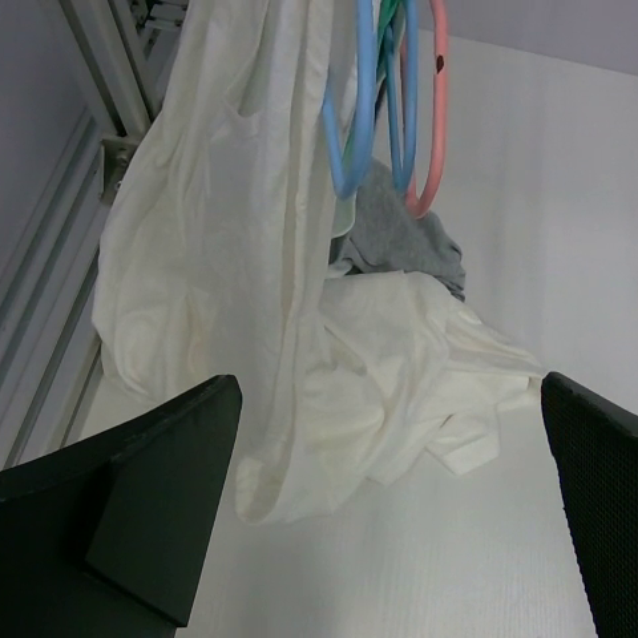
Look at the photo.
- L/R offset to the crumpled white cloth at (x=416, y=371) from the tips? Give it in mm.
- Right by 24 millimetres
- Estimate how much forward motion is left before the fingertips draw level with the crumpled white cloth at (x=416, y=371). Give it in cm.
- 15.5 centimetres
